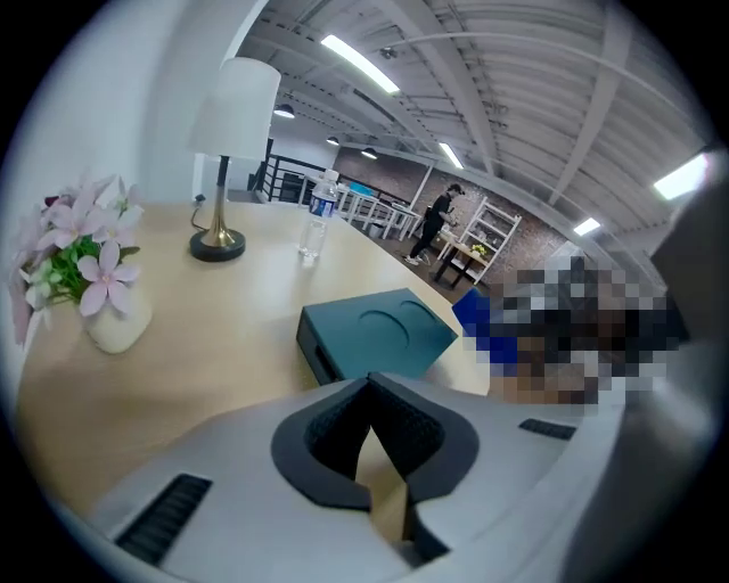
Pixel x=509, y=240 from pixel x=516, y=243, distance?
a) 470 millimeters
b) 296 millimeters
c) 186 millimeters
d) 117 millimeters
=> c)
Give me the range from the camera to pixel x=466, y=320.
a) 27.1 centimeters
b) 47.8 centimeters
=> a)
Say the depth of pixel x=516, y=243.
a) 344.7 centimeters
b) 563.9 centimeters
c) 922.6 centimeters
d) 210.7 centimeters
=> a)
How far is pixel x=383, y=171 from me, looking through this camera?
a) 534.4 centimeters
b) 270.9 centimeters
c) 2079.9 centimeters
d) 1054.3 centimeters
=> a)
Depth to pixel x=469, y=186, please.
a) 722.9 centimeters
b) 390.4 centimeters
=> b)
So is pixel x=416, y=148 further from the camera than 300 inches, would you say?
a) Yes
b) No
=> b)
